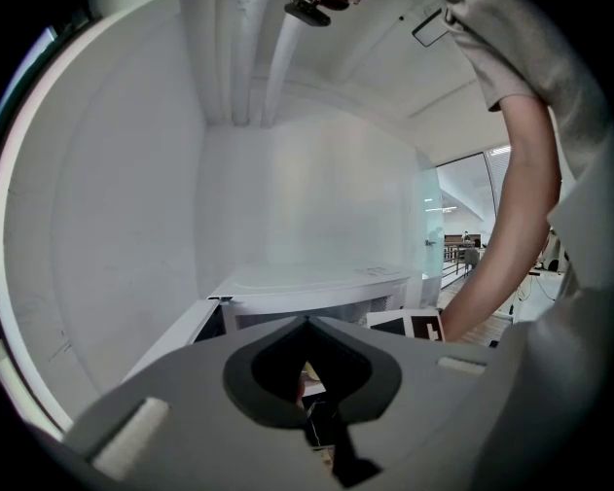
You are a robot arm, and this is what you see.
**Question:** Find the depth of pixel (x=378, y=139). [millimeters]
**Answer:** About 1402 mm.

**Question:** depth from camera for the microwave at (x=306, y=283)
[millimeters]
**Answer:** About 248 mm.

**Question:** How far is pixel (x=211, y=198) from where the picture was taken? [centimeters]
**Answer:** About 91 cm.

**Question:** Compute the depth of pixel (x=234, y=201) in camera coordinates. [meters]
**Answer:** About 0.96 m.

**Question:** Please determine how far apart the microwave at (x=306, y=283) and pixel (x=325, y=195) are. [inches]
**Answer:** About 42 in.

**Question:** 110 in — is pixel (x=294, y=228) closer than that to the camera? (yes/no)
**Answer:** Yes.

